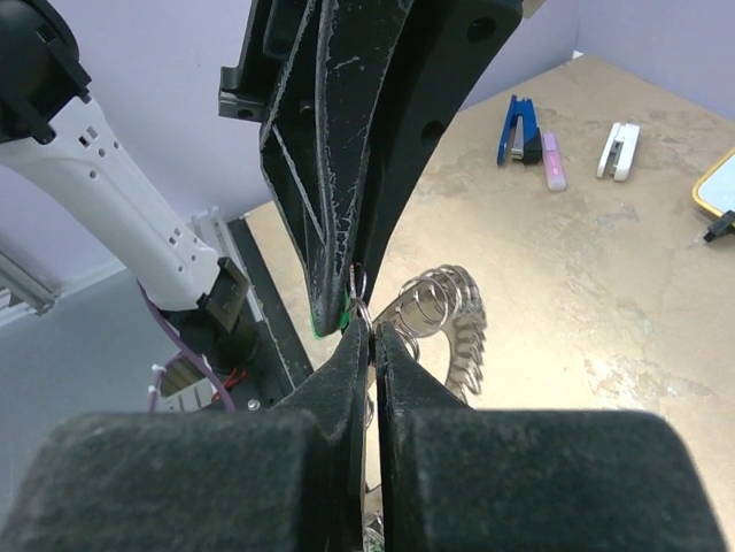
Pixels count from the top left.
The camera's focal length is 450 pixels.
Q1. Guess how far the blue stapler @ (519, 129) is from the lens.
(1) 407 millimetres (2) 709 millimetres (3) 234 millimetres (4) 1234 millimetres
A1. 2

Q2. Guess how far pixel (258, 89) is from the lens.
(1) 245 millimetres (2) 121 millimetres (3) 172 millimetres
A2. 3

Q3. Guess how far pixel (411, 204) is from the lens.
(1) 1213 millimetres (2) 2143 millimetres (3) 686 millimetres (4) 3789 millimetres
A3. 3

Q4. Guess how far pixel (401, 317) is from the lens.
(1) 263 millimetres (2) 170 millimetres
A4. 2

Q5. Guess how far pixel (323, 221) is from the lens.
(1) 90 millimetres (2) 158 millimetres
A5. 2

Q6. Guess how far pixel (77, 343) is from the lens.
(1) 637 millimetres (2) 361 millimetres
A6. 1

